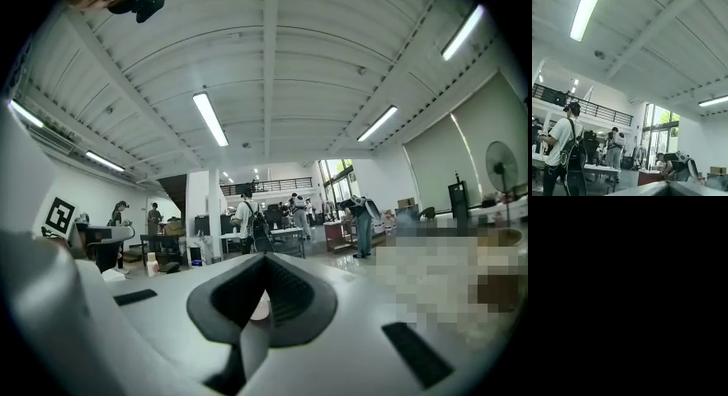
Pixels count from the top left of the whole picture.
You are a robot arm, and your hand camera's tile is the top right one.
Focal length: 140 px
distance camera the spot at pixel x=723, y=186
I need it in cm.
308.1 cm.
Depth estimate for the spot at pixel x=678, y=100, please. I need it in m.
3.884 m.
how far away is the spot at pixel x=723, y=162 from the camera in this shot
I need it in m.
3.700 m.
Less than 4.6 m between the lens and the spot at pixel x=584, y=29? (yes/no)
Yes.
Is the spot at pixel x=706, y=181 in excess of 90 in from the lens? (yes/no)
Yes.
